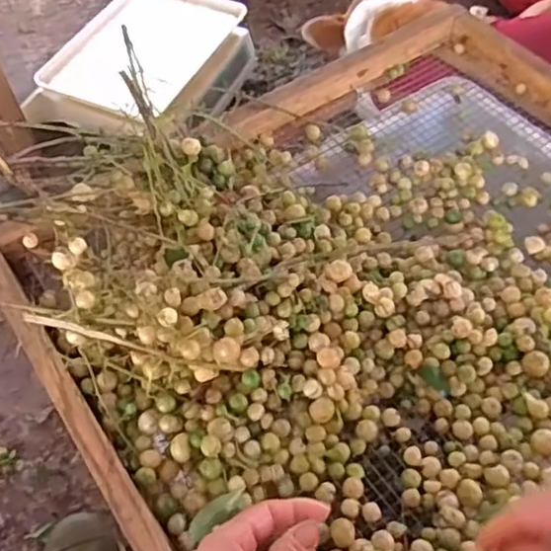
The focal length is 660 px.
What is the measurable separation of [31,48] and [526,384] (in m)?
1.089

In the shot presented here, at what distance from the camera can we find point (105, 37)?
1087 millimetres

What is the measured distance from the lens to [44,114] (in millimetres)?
1050

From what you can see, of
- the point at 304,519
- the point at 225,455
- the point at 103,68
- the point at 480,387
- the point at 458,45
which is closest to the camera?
the point at 304,519

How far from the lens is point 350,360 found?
50.7 centimetres

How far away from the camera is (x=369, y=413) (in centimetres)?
50.1

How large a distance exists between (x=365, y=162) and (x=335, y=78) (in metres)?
0.106

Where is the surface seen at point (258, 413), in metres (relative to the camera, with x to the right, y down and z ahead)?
(-0.013, 0.101, 0.485)

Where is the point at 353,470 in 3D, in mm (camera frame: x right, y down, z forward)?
(55, 140, 474)

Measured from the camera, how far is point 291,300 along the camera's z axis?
510 millimetres

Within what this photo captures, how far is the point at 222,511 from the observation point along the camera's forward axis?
1.473ft

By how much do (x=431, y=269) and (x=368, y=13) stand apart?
0.672m

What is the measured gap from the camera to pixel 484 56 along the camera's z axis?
0.728 m

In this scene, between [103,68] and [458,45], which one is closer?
[458,45]

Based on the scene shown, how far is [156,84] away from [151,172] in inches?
22.09

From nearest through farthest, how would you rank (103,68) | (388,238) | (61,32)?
(388,238), (103,68), (61,32)

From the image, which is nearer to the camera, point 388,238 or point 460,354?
point 460,354

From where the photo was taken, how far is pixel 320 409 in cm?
48.8

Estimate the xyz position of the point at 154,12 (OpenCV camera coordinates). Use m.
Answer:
(-0.204, -0.444, 1.113)

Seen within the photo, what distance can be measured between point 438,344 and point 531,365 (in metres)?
0.070

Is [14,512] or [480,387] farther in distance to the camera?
[14,512]

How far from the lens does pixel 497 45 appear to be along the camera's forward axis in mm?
718

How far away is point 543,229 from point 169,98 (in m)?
0.617
